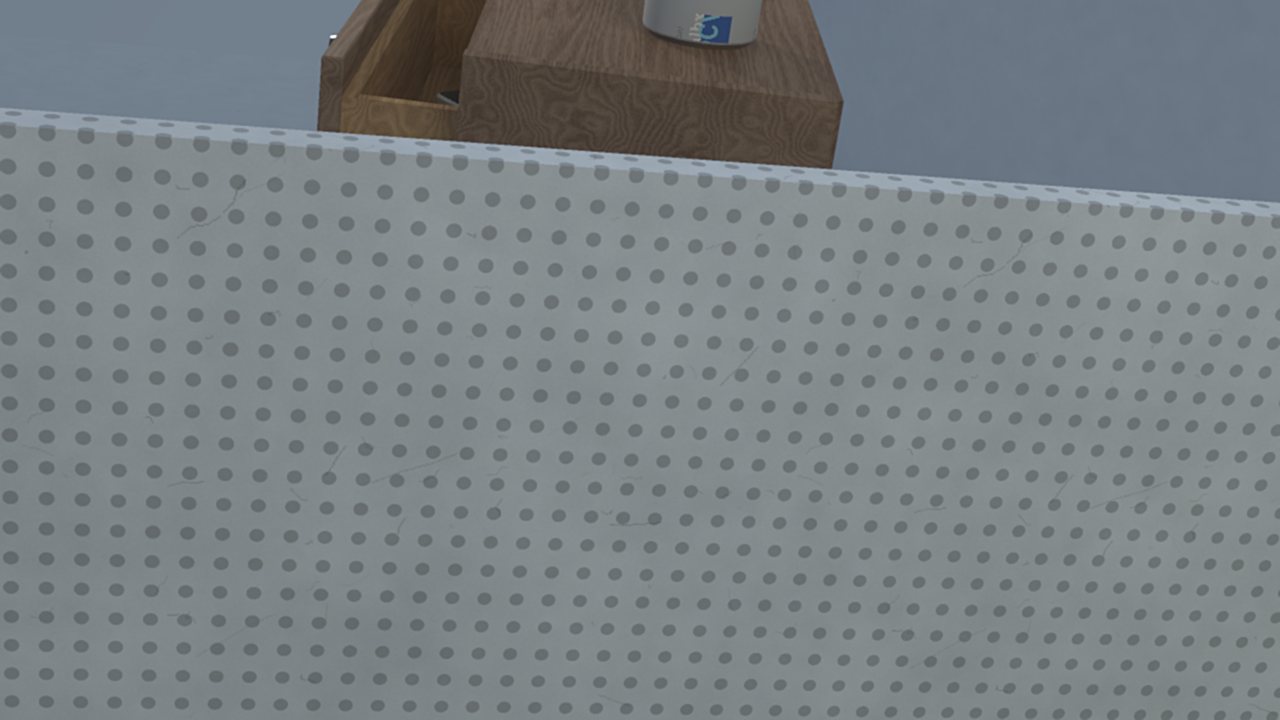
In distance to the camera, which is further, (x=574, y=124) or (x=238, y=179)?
(x=574, y=124)

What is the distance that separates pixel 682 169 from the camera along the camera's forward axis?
0.694 m

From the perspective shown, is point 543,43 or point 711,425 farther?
point 543,43

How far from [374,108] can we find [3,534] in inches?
14.19

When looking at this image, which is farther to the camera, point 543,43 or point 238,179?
point 543,43

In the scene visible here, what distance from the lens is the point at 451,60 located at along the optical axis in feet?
4.615

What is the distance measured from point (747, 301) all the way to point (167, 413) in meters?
0.226

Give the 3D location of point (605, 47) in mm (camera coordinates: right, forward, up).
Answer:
(-19, 1007, 172)

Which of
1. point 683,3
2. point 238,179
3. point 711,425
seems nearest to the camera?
point 238,179

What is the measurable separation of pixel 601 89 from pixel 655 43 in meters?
0.087

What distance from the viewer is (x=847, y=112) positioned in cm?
512.8

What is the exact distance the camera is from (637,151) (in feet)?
3.184

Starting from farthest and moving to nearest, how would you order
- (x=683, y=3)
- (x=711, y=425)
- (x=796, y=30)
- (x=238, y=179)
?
(x=796, y=30), (x=683, y=3), (x=711, y=425), (x=238, y=179)

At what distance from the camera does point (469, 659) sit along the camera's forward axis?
0.761m

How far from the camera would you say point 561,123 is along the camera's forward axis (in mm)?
965

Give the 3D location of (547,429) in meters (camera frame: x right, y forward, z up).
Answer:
(-0.036, 0.723, -0.027)

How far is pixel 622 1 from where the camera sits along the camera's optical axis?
112.0cm

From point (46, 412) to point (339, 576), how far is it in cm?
13.1

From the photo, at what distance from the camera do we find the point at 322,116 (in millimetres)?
984

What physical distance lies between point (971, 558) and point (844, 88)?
444.5cm

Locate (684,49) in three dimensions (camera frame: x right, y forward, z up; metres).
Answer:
(0.025, 1.026, 0.174)

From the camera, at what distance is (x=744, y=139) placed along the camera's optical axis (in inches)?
38.09

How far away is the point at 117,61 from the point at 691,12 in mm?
4728
